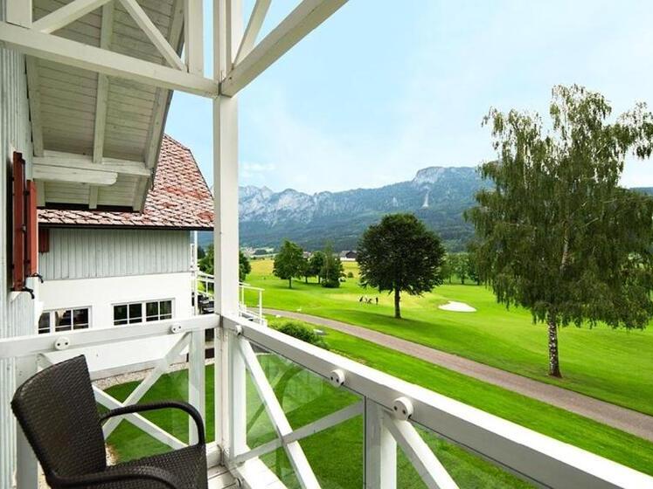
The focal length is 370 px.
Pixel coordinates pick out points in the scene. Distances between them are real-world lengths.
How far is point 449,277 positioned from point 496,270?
473mm

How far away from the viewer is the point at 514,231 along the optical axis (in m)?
2.44

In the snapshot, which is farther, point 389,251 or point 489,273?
point 389,251

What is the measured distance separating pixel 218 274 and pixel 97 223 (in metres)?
4.82

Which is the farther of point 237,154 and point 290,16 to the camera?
point 237,154

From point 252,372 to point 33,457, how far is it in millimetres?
1073

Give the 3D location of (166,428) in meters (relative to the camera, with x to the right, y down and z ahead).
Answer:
(-1.00, 1.15, 2.27)

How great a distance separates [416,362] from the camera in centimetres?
299

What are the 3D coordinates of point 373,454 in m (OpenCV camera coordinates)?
(0.16, 0.73, 1.29)

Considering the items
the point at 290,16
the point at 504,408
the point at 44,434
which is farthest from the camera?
the point at 504,408

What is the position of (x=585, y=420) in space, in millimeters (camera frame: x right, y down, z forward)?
(1367, 932, 1996)

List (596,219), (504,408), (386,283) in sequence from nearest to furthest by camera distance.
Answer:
1. (596,219)
2. (504,408)
3. (386,283)

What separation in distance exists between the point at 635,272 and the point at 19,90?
4.02 m

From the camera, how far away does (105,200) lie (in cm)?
488

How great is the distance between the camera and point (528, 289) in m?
2.33

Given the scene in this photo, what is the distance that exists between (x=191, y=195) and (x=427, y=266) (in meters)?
5.83

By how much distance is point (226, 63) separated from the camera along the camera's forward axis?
215cm

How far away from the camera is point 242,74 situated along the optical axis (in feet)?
6.50

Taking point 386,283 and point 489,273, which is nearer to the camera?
point 489,273

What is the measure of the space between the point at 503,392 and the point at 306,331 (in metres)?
1.91

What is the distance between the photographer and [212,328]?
2300mm

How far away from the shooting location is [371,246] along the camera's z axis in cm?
321

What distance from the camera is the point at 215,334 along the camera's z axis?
2.32 meters
